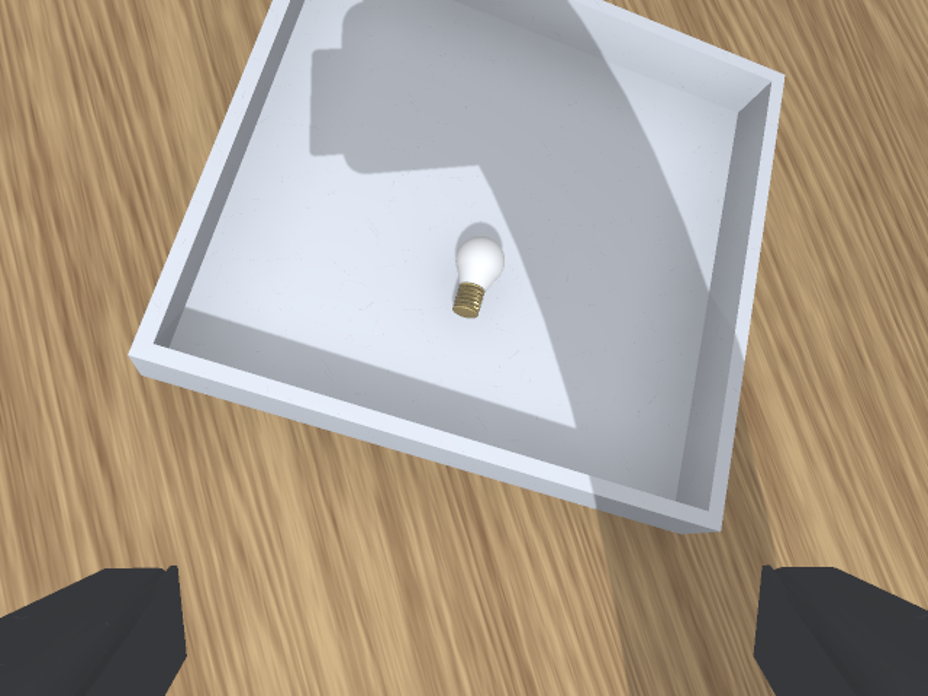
sideways offset the tray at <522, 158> vs gripper Answer: Right 2.6 centimeters
The tray is how far from the camera? Answer: ~37.6 centimeters
Sideways, where's the bulb compared to the fingertips? Answer: Right 0.3 centimeters
How far must you still advance to be level with the bulb? Answer: ~25.2 centimeters
How far left or right of the fingertips is the surface at <576, 96>? Answer: Right 5.4 centimeters
How far ahead of your fingertips is the surface at <576, 96>, counting only the way the gripper faces? Answer: ~33.1 centimeters
